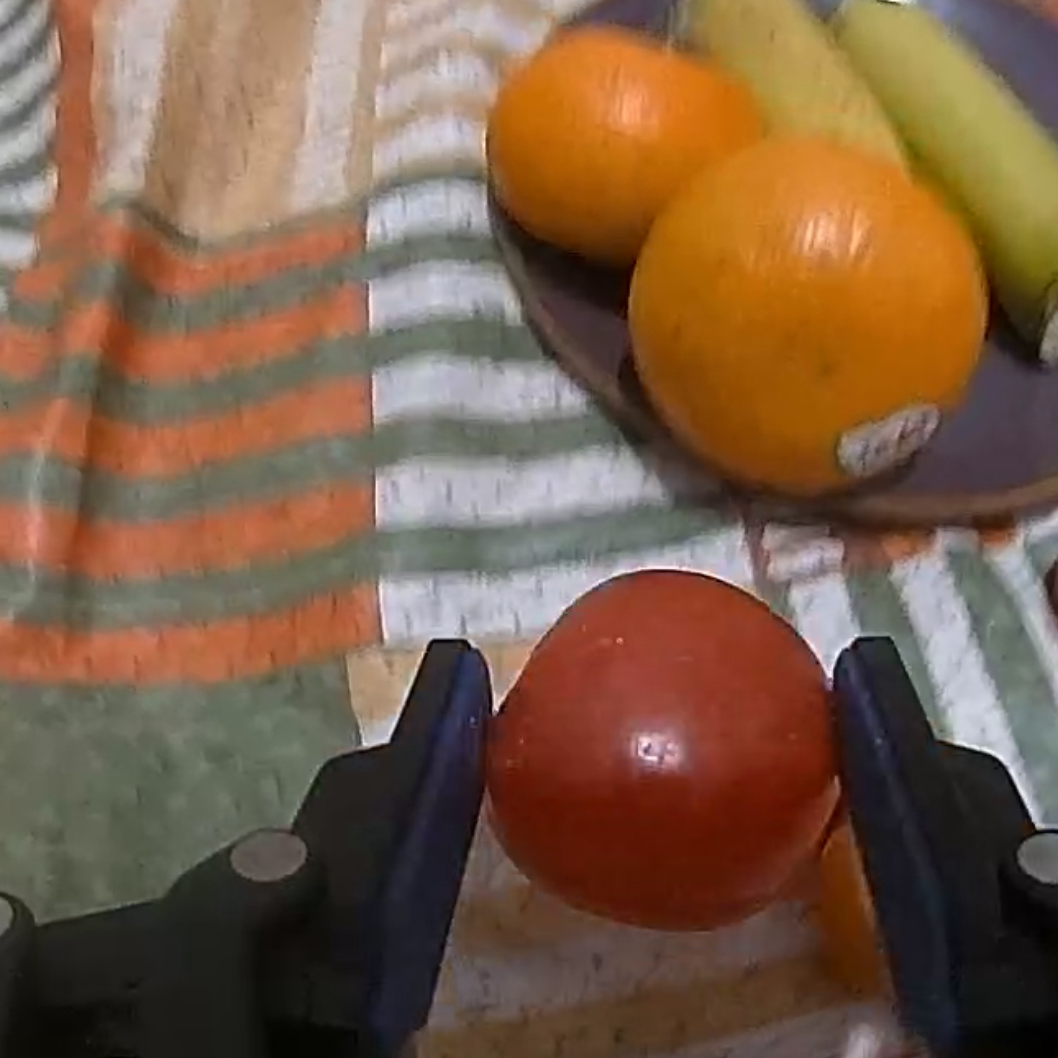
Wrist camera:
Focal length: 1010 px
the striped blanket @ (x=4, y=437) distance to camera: 7 in.
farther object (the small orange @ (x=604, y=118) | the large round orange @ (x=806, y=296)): The small orange.
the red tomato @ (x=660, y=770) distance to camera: 4 in.
